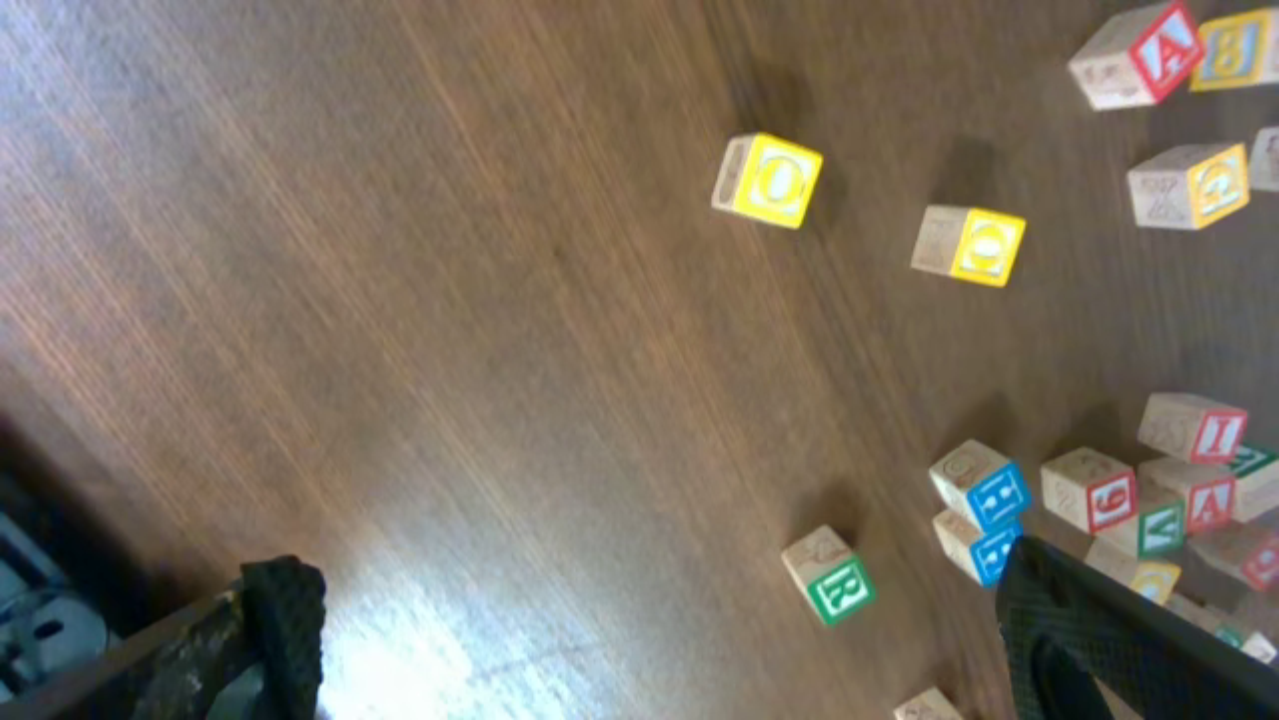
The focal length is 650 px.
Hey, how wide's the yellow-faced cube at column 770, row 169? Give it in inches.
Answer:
1.5 in
